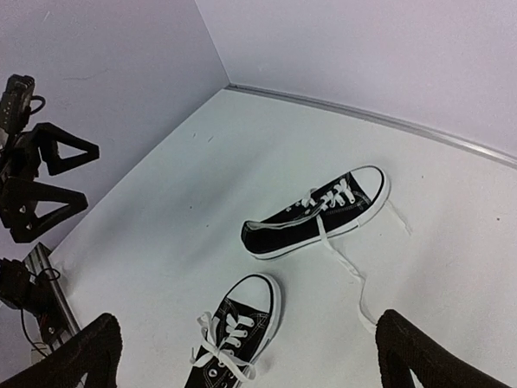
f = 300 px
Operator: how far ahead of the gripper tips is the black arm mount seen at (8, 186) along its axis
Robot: ~12.0 cm
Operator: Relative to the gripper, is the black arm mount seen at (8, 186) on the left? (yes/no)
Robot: Yes
